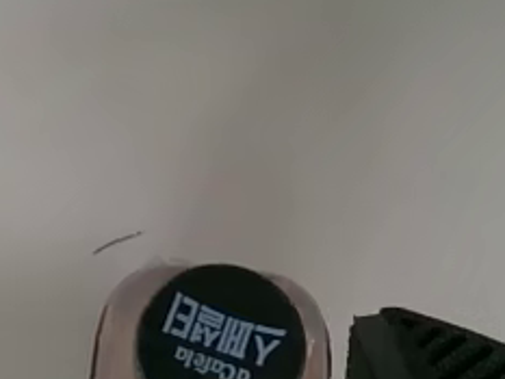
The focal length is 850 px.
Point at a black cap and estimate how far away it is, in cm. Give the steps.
Position in the image: (219, 349)
Endpoints: (137, 347), (304, 347)
Span in pixels = 304 - 137 = 167 px
Actual span ≈ 3.9 cm
Depth = focal length × actual span / span in pixels = 850 × 3.9 / 167 = 19.9 cm
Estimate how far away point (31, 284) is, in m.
0.367
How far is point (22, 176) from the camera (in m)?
0.380
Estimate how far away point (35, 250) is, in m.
0.371
